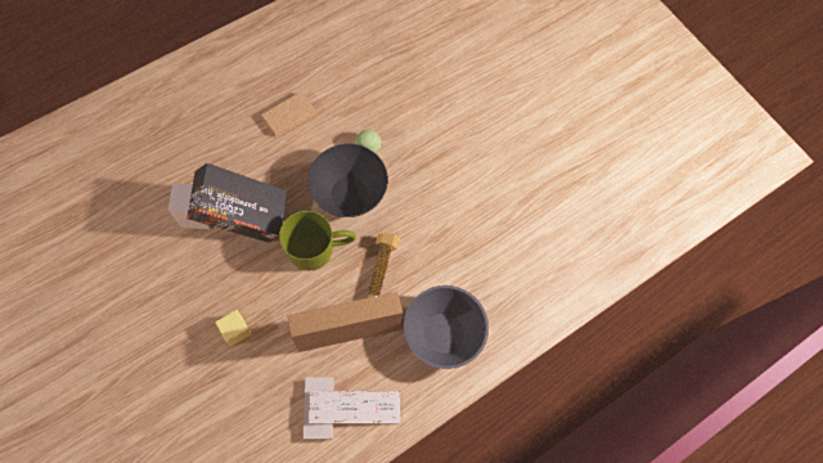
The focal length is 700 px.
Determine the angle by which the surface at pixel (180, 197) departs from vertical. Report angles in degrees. 90 degrees
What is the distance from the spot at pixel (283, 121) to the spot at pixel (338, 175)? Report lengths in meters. 0.13 metres
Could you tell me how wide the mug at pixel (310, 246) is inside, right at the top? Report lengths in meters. 0.08 metres
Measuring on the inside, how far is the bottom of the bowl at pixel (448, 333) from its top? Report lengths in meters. 0.05 metres
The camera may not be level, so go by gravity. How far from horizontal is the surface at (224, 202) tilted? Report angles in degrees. 39 degrees
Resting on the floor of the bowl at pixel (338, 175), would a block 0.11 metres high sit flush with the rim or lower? no
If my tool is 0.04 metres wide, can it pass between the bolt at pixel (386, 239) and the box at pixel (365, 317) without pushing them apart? no
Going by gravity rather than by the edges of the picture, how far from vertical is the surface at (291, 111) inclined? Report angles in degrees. 90 degrees
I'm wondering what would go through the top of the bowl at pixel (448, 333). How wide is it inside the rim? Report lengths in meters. 0.12 metres
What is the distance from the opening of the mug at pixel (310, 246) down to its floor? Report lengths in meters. 0.07 metres
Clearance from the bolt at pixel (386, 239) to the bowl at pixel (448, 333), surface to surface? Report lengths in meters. 0.06 metres
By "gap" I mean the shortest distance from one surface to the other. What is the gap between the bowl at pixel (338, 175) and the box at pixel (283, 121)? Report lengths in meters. 0.10 metres
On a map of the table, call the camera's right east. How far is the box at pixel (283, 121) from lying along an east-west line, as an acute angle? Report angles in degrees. 36 degrees
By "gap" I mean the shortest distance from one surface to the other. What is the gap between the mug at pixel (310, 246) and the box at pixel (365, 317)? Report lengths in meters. 0.09 metres
